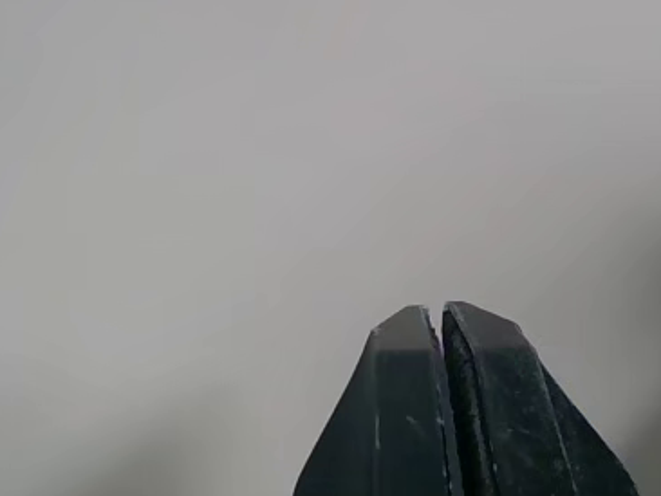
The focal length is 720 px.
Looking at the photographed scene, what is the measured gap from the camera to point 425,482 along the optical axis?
0.206ft

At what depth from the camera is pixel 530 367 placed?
0.074 meters

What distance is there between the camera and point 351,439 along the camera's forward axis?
69 millimetres

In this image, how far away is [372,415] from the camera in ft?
0.229

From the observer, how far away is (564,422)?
6.8cm

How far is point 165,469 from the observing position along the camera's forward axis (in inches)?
6.93

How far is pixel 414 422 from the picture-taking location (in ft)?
0.225

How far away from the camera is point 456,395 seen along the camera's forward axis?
0.073 meters

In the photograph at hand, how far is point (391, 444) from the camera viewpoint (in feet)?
0.218

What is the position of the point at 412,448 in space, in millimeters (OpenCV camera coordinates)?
(8, 19, 66)

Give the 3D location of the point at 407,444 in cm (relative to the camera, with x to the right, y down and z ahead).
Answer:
(0.7, 1.9, 6.6)

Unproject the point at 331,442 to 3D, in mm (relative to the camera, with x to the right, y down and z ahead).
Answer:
(0, 19, 70)
